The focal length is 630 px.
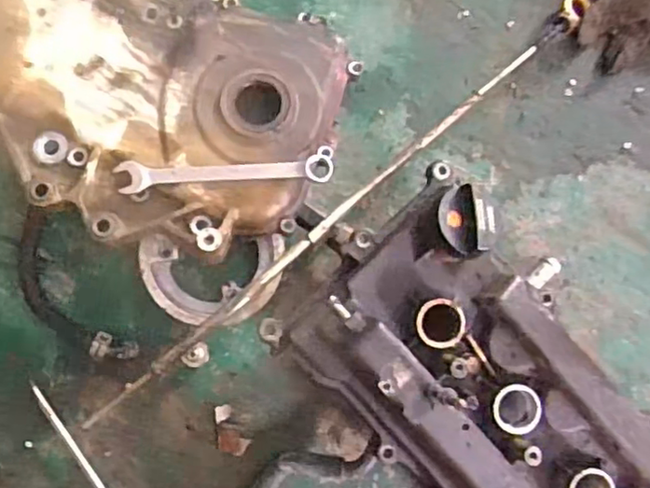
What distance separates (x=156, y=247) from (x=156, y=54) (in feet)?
0.513

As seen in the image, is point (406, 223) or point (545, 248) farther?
point (545, 248)

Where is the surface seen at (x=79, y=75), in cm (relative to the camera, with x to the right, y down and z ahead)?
(-19.7, -13.4, 49.3)

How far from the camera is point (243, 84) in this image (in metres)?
0.497

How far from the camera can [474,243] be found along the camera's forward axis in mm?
458

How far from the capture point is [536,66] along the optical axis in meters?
0.588

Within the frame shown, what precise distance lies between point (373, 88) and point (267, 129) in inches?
4.95

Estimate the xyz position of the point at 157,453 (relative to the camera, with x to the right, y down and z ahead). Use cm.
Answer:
(-14.7, 18.3, 52.9)

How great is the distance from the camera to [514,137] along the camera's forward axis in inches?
23.00

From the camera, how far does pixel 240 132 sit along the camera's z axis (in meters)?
0.489

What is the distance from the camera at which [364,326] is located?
44.4cm

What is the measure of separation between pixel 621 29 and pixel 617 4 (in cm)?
2.2

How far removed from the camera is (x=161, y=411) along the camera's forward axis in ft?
1.751

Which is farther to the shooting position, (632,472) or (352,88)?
(352,88)

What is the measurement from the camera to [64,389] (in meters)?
0.518

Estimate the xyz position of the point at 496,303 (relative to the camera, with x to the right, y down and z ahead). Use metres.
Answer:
(0.126, 0.045, 0.480)

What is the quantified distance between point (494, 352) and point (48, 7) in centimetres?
44.4

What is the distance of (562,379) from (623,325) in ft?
0.432

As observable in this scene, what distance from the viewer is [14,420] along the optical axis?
0.508m

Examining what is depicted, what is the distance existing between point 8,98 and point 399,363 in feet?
1.180
